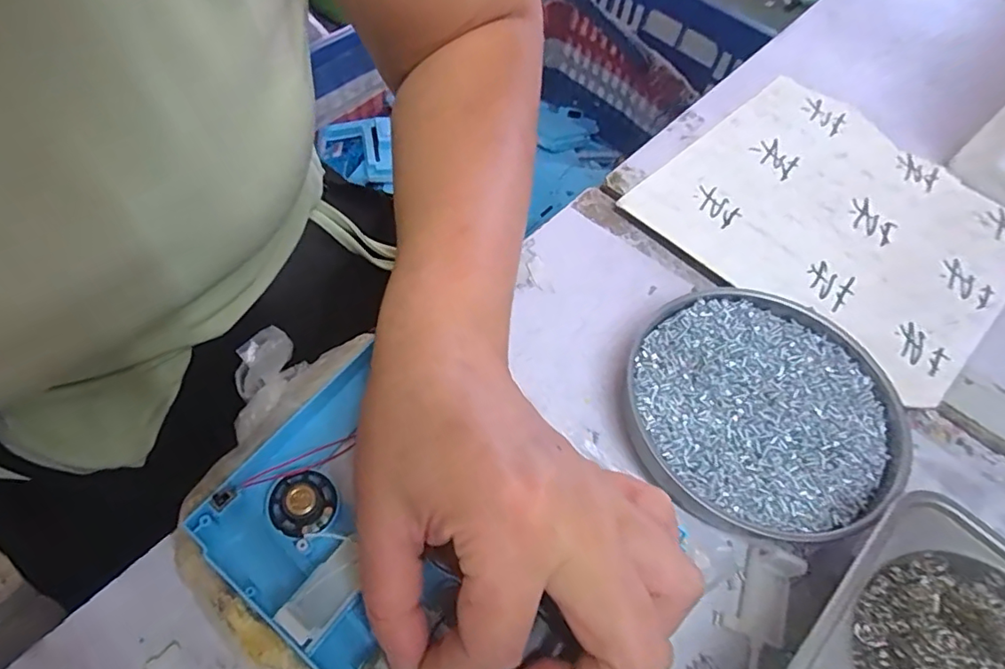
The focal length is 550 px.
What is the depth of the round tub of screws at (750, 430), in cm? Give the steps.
Endpoints: (626, 416), (906, 416)
Actual size ≈ 14.7 cm
Size in pixels = 906 − 626 = 280 px
Distance from the camera = focal length × actual size / size in pixels = 550 × 14.7 / 280 = 28.9 cm
